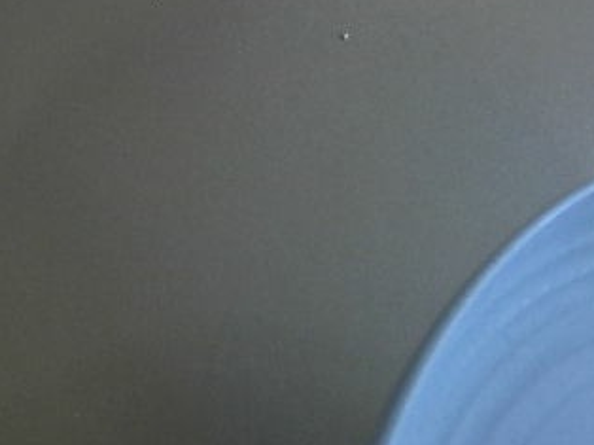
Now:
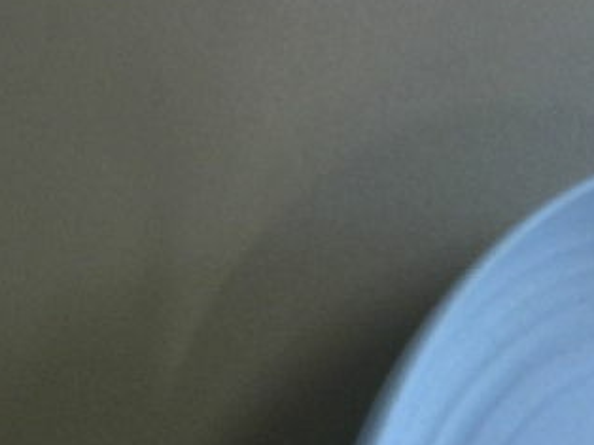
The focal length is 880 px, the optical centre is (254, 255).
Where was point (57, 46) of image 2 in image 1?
[46, 333]
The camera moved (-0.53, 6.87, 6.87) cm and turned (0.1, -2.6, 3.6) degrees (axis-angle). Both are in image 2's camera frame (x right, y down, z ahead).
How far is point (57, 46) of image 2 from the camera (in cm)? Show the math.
In image 1: (46, 333)
Lens distortion: small
Corrected for the turn = (46, 333) rotated by (-0.1, 2.6, -3.6) degrees = (93, 345)
Shift in y = 345 - 46 = 299 px
Pixels from centre = 345 - 255 = 90 px
Depth = (focal length * move down - pixels from centre * move ahead) / shift = (880 * 6.87 - 90 * 6.87) / 299 = (6045.6 - 618.3) / 299 = 5427.3 / 299 = 18.2 cm
